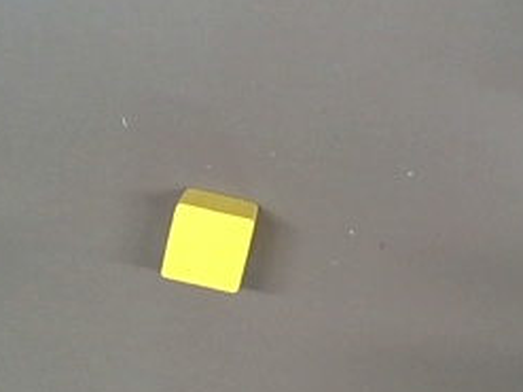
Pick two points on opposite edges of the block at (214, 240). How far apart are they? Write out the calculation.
Physical span ≈ 5.2 cm
Endpoints: (168, 230), (250, 249)
Apparent span = sqrt((250 - 168)^2 + (249 - 230)^2) = 84 px
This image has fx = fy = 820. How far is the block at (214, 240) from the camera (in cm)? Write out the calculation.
Distance from the camera = focal length * physical span / apparent span = 820 * 5.2 / 84 = 50.8 cm
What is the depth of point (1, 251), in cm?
56.1
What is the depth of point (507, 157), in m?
0.543
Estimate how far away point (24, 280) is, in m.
0.565
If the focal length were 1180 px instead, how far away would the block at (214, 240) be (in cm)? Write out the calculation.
Distance from the camera = focal length * physical span / apparent span = 1180 * 5.2 / 84 = 73.0 cm
